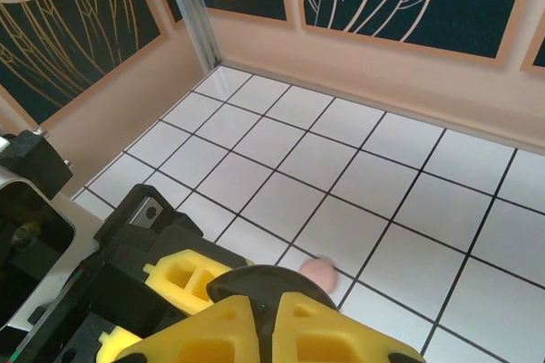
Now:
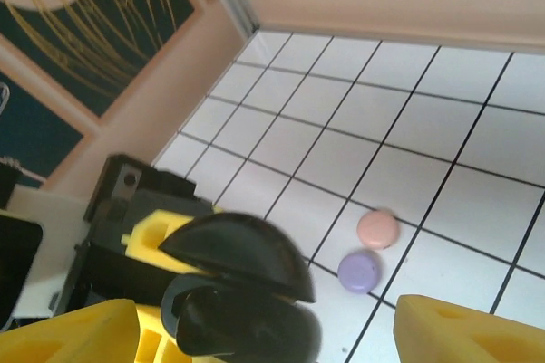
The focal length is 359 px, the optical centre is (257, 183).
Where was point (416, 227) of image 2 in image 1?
[353, 279]
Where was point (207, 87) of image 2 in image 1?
[160, 111]
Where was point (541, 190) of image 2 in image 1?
[462, 256]
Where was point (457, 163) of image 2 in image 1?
[393, 221]
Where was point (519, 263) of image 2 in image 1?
[440, 323]
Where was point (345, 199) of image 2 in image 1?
[287, 244]
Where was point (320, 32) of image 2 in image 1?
[279, 78]
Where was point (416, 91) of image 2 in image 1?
[362, 149]
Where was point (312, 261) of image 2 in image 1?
hidden
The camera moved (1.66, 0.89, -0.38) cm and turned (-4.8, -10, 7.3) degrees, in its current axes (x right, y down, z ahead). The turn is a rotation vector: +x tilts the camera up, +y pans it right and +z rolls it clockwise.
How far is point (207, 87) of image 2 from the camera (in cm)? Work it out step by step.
Same point in image 1: (160, 111)
Lens distortion: small
Without the rotation = (160, 111) rotated by (4.8, 10, -7.3) degrees = (213, 91)
Parallax in x = 213 - 207 = 6 px, too small to triangulate
Depth ≈ 78.2 cm
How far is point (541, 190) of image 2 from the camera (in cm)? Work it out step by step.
Same point in image 1: (462, 256)
Lens distortion: small
Without the rotation = (462, 256) rotated by (4.8, 10, -7.3) degrees = (559, 199)
Parallax in x = 559 - 541 = 18 px
Pixels from centre = 559 - 257 = 302 px
Depth = (focal length × move right - pixels from centre × move ahead) / parallax = (359 × 1.66 - 302 × (-0.38)) / 18 = (595.94 - (-114.76)) / 18 = 710.7 / 18 = 39.5 cm
